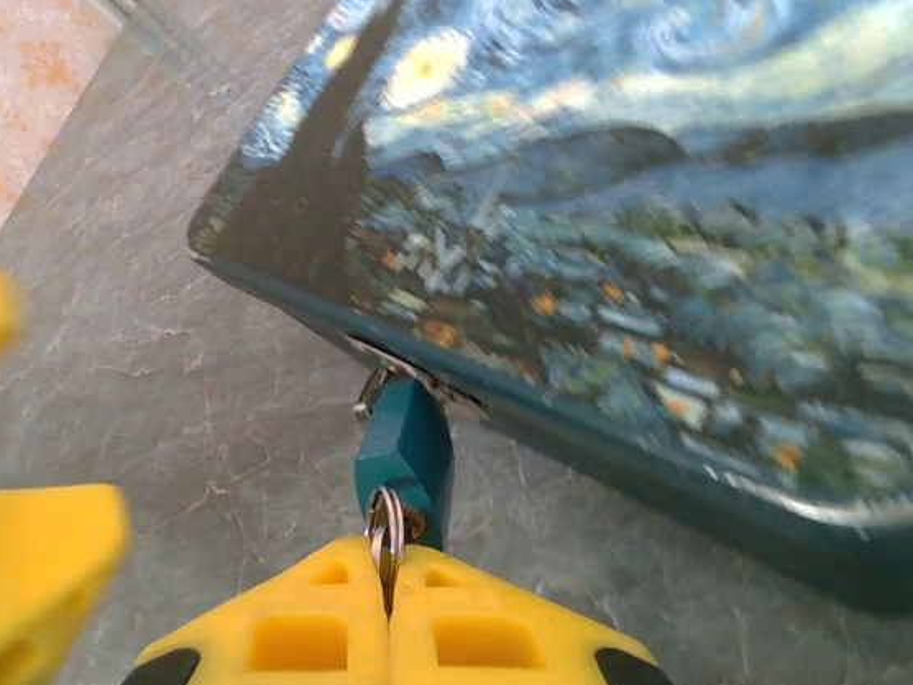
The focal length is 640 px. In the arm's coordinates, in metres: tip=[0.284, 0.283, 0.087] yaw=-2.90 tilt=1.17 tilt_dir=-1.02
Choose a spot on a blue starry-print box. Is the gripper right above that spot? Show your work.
Blue starry-print box: pixel (596, 184)
Spot straight below the gripper: (396, 577)
Error right in the image ≈ 0.042 m
Error up in the image ≈ 0.052 m
Image right, in the arm's axes = (cos(yaw), sin(yaw)) = (cos(-2.90), sin(-2.90)) = (-0.971, -0.239)
Image up, in the arm's axes = (-sin(yaw), cos(yaw)) = (0.239, -0.971)
Move = error right × image right + error up × image up = 0.042 × (-0.971, -0.239) + 0.052 × (0.239, -0.971) = (-0.028, -0.061) m
New position = tip + move = (0.284, 0.283) + (-0.028, -0.061) = (0.256, 0.222) m
Length of the move = √((-0.028)² + (-0.061)²) = 0.067 m
Lined up (within 0.02 m)? 0.067 ≥ 0.02, so no
